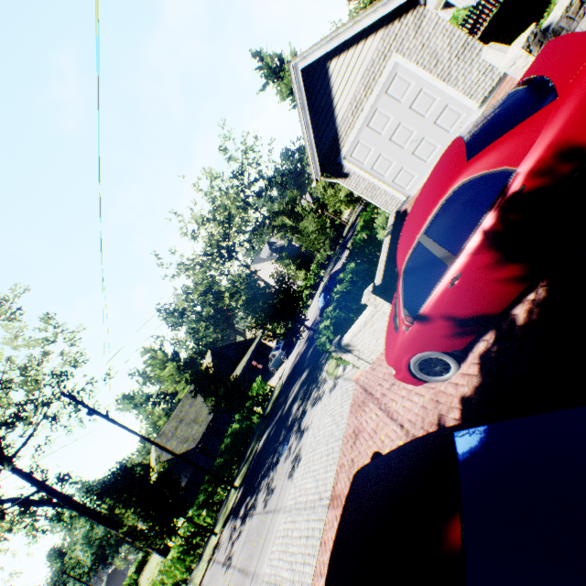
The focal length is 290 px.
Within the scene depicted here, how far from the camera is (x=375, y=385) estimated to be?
803cm

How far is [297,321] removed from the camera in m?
14.3

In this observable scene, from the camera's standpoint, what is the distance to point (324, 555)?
6516 millimetres

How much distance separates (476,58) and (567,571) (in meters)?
11.2

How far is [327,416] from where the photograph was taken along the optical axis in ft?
35.5

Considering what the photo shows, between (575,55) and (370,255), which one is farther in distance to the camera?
(370,255)

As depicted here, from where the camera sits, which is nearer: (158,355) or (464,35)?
(464,35)

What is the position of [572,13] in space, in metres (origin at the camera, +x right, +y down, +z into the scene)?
(4.13, -4.13, 4.33)

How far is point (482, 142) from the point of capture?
310cm

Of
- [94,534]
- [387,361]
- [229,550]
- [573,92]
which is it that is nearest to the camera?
[573,92]

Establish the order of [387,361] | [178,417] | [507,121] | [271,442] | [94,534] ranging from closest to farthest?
1. [507,121]
2. [387,361]
3. [271,442]
4. [178,417]
5. [94,534]

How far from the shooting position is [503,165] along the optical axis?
292 cm

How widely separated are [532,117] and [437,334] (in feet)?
8.76

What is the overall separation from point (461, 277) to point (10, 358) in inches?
1108

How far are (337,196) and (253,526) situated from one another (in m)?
22.9

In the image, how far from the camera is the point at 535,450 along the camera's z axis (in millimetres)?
1266

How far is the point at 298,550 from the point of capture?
767 centimetres

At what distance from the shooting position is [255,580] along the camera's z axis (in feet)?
29.8

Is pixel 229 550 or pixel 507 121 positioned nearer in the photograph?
pixel 507 121

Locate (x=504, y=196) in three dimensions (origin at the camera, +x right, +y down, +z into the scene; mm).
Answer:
(2164, -990, 3004)

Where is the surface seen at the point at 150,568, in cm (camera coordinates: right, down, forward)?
(-2112, 4082, 4347)

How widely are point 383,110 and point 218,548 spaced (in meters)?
21.1

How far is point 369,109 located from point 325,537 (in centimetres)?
1238
